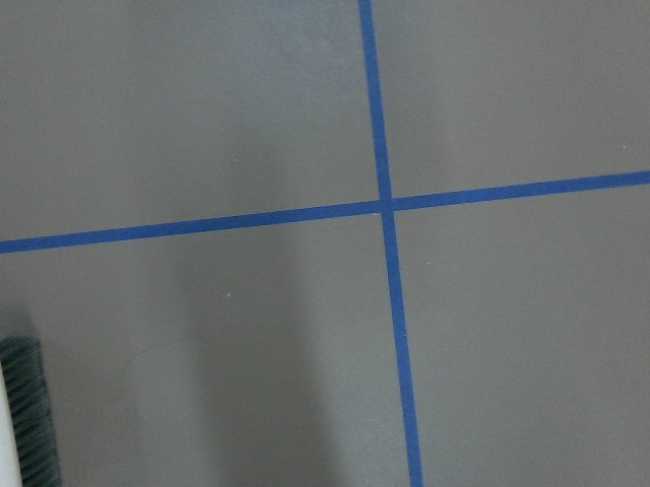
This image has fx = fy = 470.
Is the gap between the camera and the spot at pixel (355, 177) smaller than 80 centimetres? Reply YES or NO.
YES.
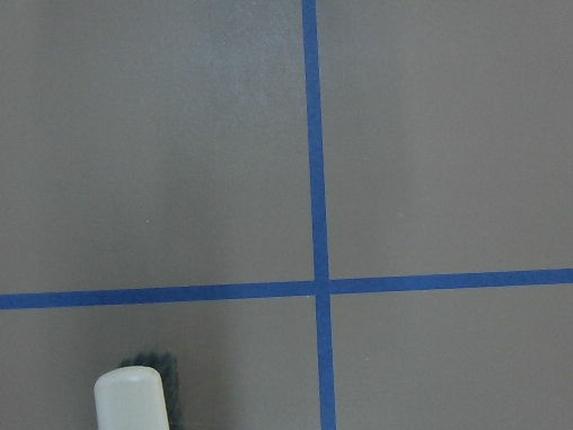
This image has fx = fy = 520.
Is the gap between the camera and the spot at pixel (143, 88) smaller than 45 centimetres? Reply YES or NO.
YES.
